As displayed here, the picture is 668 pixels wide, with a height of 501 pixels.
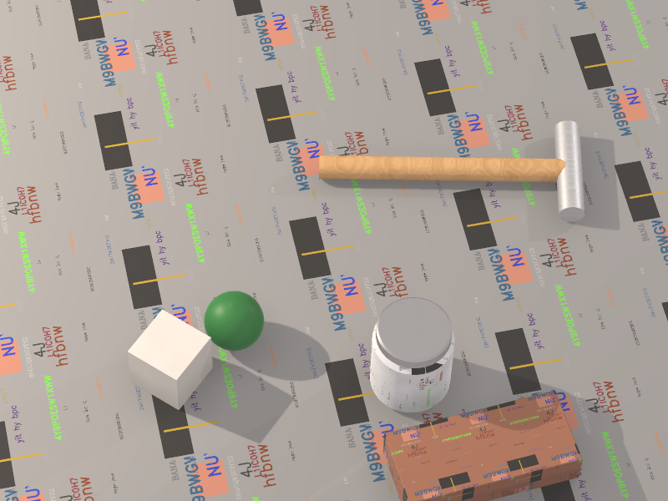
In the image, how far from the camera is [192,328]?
7.901 ft

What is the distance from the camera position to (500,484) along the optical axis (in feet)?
7.722

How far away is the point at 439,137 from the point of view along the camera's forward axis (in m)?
2.612

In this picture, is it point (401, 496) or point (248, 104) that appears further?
point (248, 104)

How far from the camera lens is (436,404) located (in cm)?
242.5

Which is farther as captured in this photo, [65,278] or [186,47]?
[186,47]

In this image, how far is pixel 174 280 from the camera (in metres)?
2.507

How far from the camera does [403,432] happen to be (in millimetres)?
2373

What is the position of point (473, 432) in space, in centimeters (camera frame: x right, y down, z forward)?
(13.4, 17.4, 237.4)

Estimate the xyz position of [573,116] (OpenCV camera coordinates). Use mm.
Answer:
(254, -142, 2630)

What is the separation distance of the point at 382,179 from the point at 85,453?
0.433m

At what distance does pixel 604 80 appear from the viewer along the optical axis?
265.8cm

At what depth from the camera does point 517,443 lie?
2.368 m

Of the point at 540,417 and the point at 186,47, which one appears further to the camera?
the point at 186,47

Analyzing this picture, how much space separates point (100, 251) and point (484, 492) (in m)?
0.475

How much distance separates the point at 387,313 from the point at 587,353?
22.7cm

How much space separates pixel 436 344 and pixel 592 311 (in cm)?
21.7
